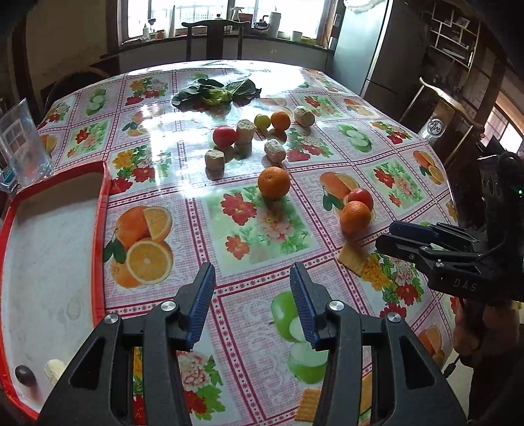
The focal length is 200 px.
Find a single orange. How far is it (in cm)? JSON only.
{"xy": [273, 182], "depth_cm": 20.5}
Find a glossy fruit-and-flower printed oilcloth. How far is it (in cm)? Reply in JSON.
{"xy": [249, 210], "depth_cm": 21.2}
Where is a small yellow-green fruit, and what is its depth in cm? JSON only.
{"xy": [262, 121], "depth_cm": 30.0}
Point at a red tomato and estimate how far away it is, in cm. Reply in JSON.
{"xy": [360, 197], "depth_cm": 20.8}
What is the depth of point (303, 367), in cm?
12.5
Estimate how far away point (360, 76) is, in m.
1.08
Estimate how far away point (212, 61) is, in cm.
42.2
